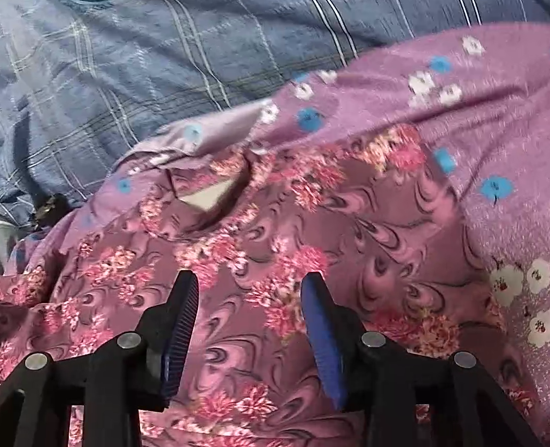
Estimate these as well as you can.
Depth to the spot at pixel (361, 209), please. 18.8 centimetres
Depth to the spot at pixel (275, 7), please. 27.0 centimetres
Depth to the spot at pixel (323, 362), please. 7.9 centimetres
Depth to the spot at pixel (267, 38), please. 29.1 centimetres
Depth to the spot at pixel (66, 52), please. 31.4 centimetres
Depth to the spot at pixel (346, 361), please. 7.0 centimetres
